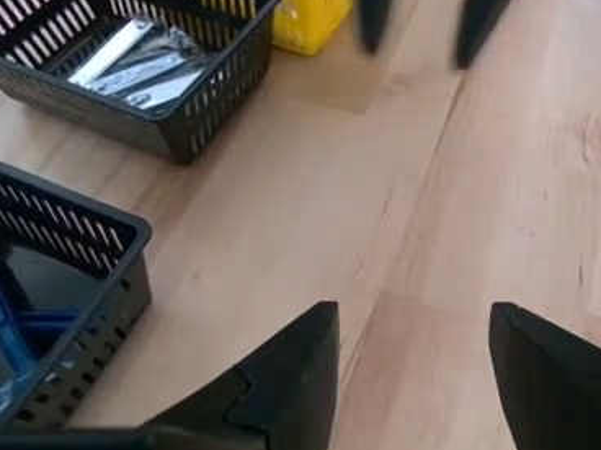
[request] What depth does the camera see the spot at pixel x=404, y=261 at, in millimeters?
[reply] 251 mm
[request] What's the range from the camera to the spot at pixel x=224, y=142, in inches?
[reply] 12.1 in
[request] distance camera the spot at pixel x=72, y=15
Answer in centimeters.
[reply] 35.8 cm
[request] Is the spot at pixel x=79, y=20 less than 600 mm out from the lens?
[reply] yes
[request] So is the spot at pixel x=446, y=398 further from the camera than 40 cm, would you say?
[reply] no
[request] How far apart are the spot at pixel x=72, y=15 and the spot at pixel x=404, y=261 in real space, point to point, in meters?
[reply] 0.267 m
